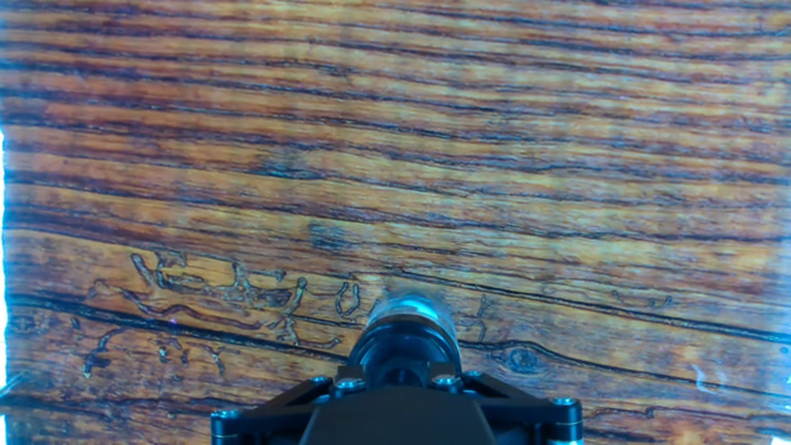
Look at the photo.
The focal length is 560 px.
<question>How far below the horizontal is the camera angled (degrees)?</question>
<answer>85°</answer>
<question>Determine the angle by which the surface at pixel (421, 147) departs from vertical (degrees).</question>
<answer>90°</answer>
